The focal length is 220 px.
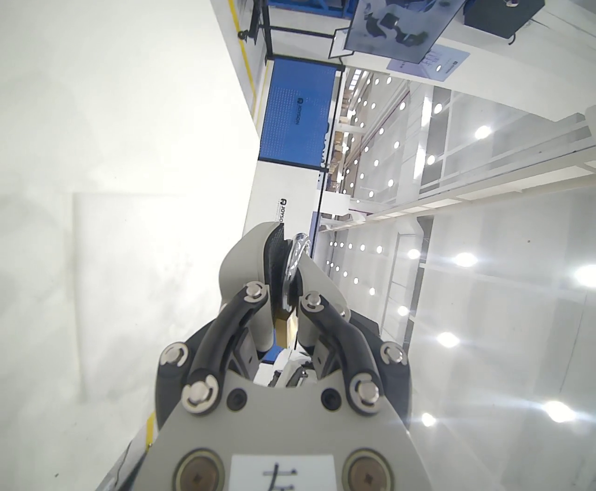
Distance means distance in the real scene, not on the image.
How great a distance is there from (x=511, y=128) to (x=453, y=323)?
4.783m

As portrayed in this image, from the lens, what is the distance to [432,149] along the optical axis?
20.338 feet

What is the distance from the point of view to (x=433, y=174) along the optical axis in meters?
6.137

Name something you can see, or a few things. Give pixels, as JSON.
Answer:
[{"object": "silver shackle", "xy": [299, 248]}]

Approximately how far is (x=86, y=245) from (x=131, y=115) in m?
0.115

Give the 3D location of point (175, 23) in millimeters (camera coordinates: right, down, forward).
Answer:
(-112, -219, 202)

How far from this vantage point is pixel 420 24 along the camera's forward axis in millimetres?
1727

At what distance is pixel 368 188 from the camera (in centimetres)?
800.0

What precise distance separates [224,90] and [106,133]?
0.261m

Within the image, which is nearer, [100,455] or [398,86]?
[100,455]

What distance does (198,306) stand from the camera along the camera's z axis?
45.4 cm

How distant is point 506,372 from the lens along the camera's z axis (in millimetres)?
4435

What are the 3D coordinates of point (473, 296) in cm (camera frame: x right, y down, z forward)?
(456.2, 126.5, 531.9)

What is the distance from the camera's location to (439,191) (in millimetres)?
6002

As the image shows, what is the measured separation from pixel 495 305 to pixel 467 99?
5092 mm

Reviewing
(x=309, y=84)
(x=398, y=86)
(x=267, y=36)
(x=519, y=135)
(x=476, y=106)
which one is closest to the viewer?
(x=267, y=36)

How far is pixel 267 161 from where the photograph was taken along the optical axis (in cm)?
321.4

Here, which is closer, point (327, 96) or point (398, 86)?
point (327, 96)
